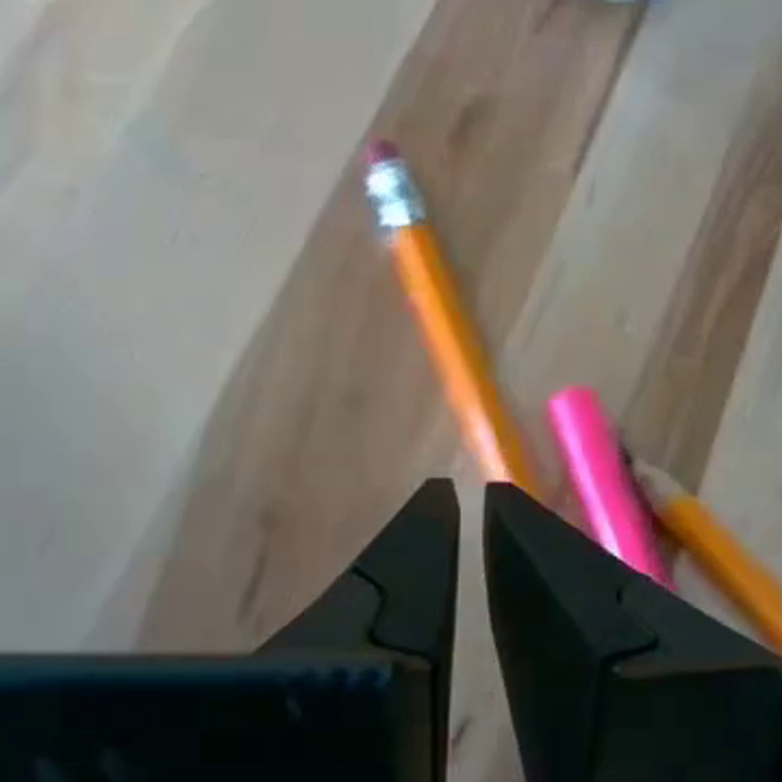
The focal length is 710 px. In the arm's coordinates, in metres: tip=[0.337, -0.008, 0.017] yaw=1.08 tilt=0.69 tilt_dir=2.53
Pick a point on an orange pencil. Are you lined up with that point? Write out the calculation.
Orange pencil: pixel (442, 326)
Spot straight below the gripper: (460, 540)
Gap right in the picture ≈ -0.004 m
Gap up in the picture ≈ 0.040 m
Picture right, in the arm's axes = (cos(yaw), sin(yaw)) = (cos(1.08), sin(1.08)) = (0.471, 0.882)
Picture up, in the arm's axes = (-sin(yaw), cos(yaw)) = (-0.882, 0.471)
Move = gap right × picture right + gap up × picture up = -0.004 × (0.471, 0.882) + 0.040 × (-0.882, 0.471) = (-0.037, 0.015) m
Target = tip + move = (0.337, -0.008) + (-0.037, 0.015) = (0.300, 0.007) m
Distance to move = √((-0.037)² + 0.015²) = 0.040 m
Lined up (within 0.02 m)? 0.040 ≥ 0.02, so no
